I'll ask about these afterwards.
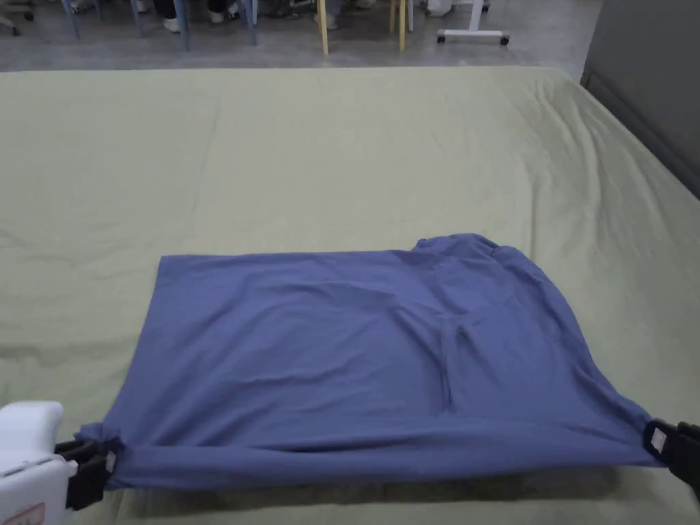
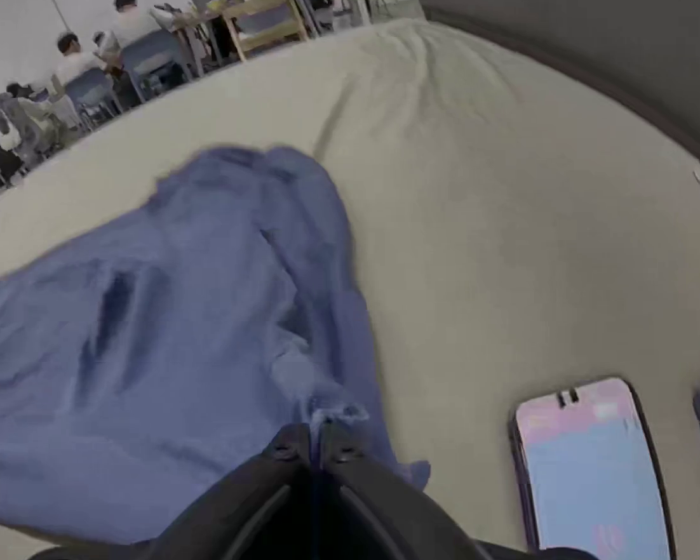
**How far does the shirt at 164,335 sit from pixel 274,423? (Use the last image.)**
14.4 centimeters

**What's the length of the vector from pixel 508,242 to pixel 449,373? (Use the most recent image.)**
12.3 centimeters

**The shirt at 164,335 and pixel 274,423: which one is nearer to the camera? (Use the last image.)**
Pixel 274,423

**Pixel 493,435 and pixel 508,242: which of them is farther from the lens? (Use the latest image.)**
Pixel 508,242

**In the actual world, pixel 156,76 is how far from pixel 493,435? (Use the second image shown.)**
336.6 centimeters

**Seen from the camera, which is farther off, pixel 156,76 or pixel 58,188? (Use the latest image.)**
Pixel 156,76

